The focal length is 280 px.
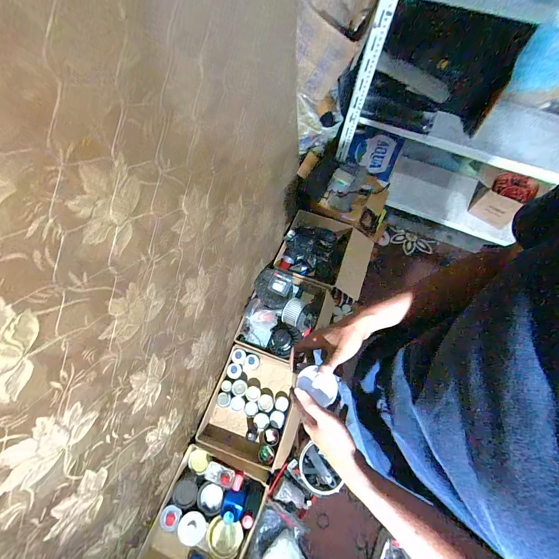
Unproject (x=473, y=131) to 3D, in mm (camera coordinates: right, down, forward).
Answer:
(932, -711, 1339)

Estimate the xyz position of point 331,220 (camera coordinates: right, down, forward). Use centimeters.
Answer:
(29.7, -33.4, 158.3)

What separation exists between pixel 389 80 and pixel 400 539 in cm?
147.9

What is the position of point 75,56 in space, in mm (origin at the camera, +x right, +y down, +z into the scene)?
(-277, -303, 377)

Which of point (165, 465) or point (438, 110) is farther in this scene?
point (438, 110)

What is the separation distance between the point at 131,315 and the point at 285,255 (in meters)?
0.967

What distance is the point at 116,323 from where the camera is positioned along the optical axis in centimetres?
63.1

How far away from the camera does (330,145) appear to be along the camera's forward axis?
4.874 feet

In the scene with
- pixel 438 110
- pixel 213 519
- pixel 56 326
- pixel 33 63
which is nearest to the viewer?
pixel 33 63

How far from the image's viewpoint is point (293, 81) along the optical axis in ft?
3.792

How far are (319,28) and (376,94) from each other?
1.375 feet

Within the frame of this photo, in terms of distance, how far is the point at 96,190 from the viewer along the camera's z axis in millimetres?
481

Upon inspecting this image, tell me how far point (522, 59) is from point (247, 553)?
7.285 feet

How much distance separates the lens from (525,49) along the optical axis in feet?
3.627

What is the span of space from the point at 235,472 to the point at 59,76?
1.242 metres

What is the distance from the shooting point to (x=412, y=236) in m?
1.666

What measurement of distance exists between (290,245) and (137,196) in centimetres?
101.7

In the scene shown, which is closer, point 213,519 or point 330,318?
point 213,519

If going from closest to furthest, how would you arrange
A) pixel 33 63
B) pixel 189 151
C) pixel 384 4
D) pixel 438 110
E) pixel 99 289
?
pixel 33 63 < pixel 99 289 < pixel 189 151 < pixel 384 4 < pixel 438 110

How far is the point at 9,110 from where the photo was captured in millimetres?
340

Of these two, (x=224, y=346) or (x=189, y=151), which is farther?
(x=224, y=346)

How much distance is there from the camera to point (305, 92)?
1209 millimetres

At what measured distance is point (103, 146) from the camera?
465 millimetres
